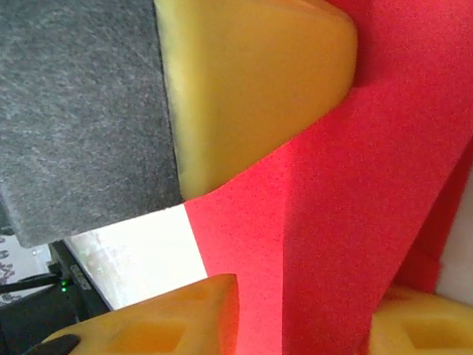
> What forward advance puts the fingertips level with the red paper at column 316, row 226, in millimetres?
The red paper at column 316, row 226: 5 mm.
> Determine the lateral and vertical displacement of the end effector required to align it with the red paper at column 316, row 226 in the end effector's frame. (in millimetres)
Move 5 mm right and 16 mm up to align with the red paper at column 316, row 226.
